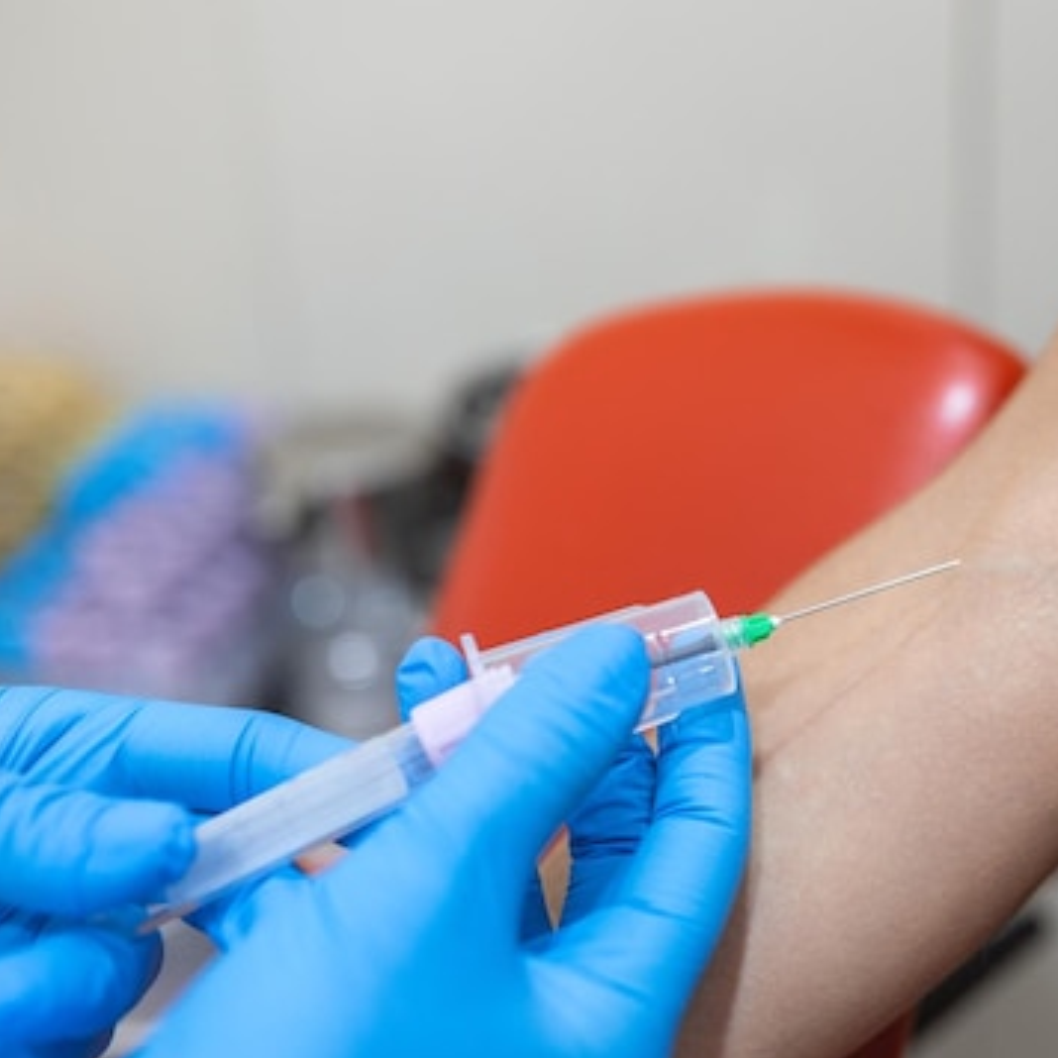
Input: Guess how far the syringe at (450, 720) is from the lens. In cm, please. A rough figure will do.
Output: about 42 cm
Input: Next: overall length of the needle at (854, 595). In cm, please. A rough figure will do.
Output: about 4 cm
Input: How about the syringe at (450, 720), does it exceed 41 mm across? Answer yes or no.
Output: no
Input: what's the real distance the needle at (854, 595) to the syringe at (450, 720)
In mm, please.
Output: about 87 mm
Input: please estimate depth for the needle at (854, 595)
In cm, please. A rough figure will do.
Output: about 48 cm
